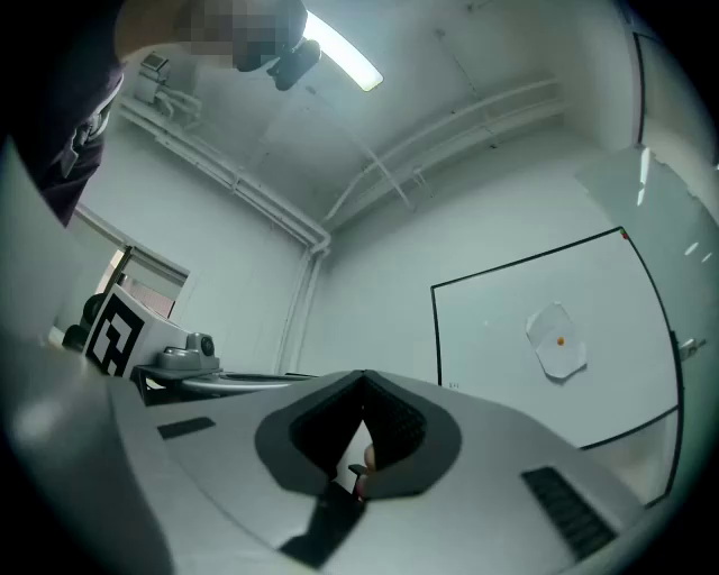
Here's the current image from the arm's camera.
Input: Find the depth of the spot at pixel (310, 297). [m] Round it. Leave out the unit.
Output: 2.2
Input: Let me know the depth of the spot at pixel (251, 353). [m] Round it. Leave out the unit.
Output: 1.5
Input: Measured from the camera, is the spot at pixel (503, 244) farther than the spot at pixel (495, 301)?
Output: Yes.
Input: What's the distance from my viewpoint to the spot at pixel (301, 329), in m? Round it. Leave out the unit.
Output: 1.9
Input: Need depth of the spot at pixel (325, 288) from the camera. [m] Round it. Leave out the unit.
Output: 2.5
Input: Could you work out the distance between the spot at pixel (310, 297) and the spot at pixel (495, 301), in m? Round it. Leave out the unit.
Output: 2.0
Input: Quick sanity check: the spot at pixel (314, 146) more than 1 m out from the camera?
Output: Yes.
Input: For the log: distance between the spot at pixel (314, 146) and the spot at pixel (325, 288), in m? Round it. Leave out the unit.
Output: 2.0
